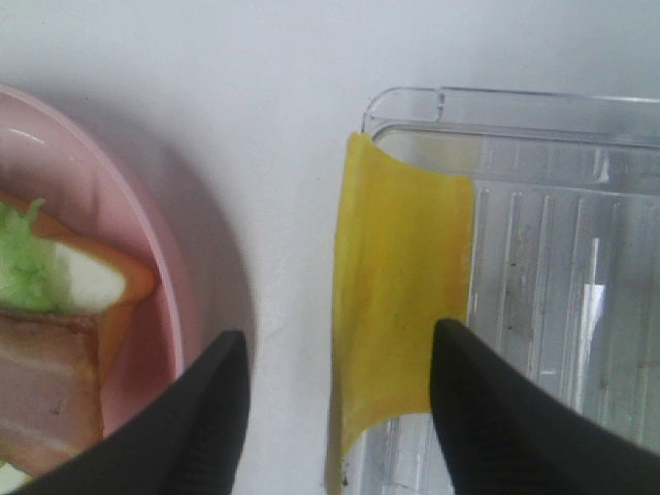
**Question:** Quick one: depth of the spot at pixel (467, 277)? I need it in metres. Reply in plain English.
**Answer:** In this image, the depth of the spot at pixel (467, 277) is roughly 0.177 m.

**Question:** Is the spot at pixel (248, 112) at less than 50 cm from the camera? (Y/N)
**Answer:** Y

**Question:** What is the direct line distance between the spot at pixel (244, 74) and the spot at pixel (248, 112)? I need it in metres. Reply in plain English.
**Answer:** Measured in 3D, the distance from the spot at pixel (244, 74) to the spot at pixel (248, 112) is 0.015 m.

